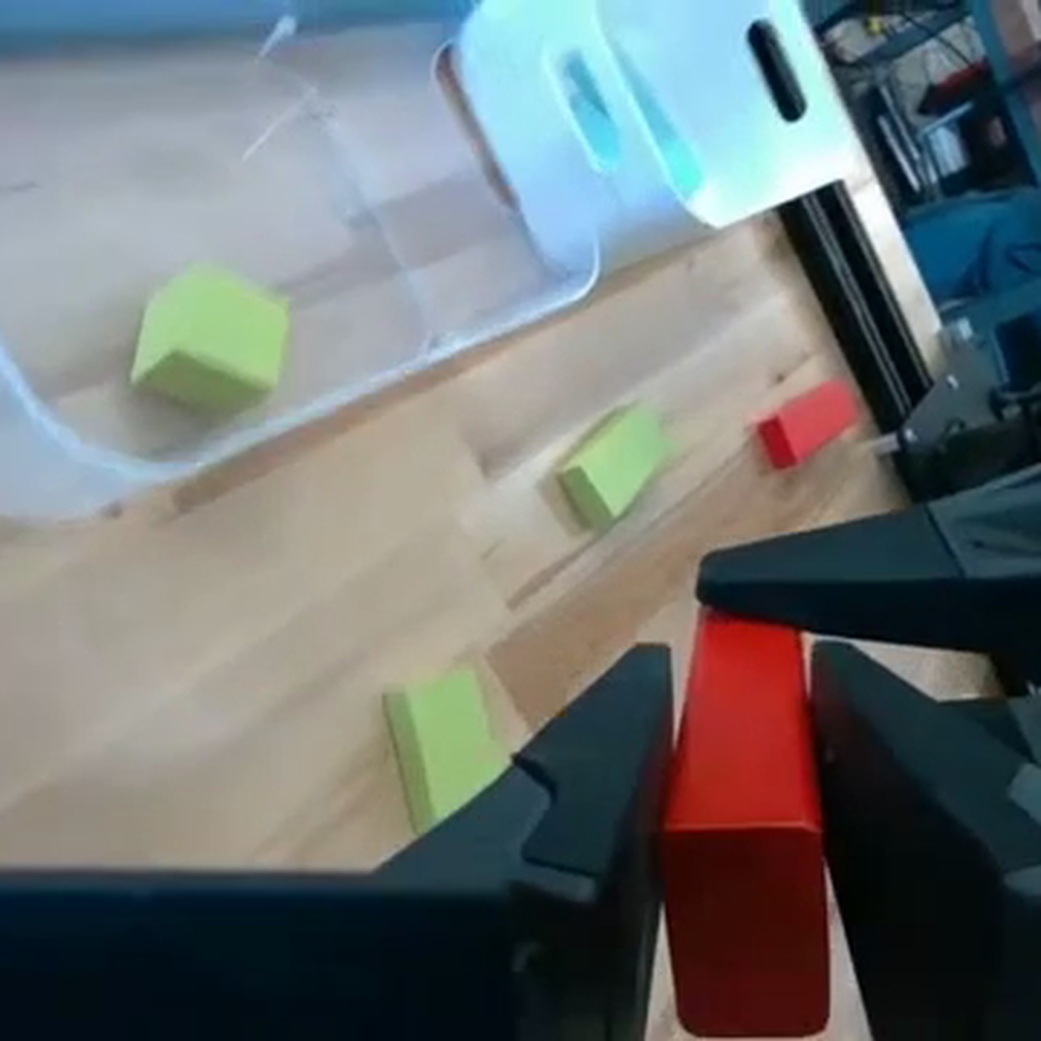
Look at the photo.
1. Not the pixel distance, the real one: how far is the long red block located at (741, 825) from the yellow-green block located at (209, 331)?
24.1 cm
2. How wide is the yellow-green block located at (209, 331) from the gripper's point of view?
4.4 cm
3. depth from camera for the long red block located at (741, 825)
7.9 cm
